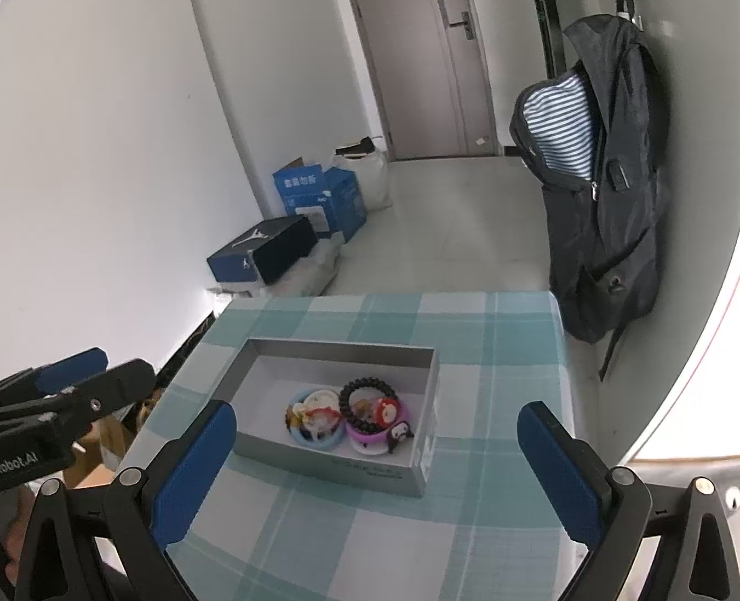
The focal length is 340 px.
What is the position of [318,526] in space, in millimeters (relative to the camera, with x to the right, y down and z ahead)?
(-40, 170, 211)

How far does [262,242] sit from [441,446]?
1019 mm

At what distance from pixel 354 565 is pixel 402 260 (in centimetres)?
118.2

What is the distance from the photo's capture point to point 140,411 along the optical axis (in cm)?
78.2

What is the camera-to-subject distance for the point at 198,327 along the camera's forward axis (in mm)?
1131

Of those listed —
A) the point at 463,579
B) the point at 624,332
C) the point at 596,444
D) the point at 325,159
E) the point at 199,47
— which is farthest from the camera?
the point at 325,159

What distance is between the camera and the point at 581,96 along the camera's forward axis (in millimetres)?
296

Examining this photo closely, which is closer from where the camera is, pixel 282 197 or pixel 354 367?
pixel 354 367

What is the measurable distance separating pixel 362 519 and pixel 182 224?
1.142 metres

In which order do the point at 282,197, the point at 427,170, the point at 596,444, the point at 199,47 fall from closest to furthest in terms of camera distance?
the point at 596,444, the point at 199,47, the point at 282,197, the point at 427,170

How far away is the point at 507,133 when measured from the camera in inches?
79.19

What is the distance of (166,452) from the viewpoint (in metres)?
0.070

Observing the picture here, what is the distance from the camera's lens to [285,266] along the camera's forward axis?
1.154 m

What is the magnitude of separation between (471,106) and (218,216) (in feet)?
6.036

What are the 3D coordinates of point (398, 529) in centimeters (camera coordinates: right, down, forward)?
(1.9, 16.1, 19.8)

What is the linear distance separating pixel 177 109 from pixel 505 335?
125.2 centimetres

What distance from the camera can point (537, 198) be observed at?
147.8 cm

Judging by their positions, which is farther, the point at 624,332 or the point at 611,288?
the point at 624,332

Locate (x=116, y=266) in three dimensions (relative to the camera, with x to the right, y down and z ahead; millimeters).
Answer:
(-788, -109, 832)

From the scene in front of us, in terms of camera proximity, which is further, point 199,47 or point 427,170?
point 427,170

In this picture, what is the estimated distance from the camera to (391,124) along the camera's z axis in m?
2.323

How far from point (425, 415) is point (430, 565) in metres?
0.108

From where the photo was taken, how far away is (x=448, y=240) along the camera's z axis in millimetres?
1351
